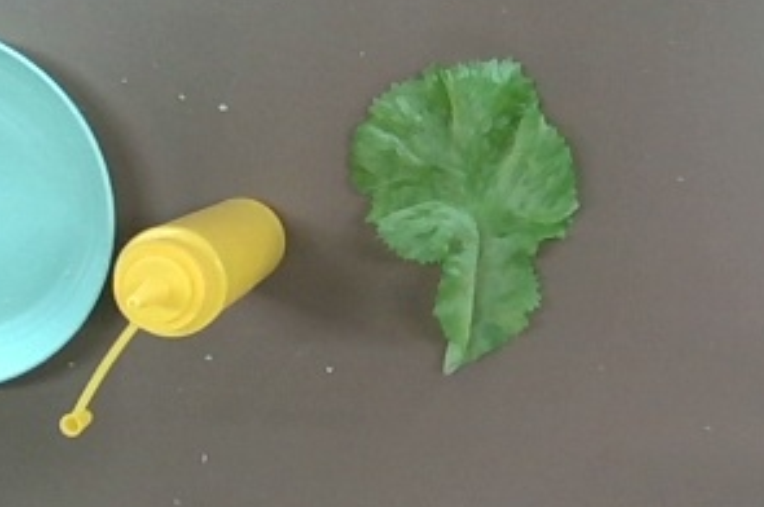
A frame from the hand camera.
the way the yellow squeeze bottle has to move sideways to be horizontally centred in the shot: right.
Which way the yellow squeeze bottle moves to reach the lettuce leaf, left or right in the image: right.
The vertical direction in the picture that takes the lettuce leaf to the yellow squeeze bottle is down.
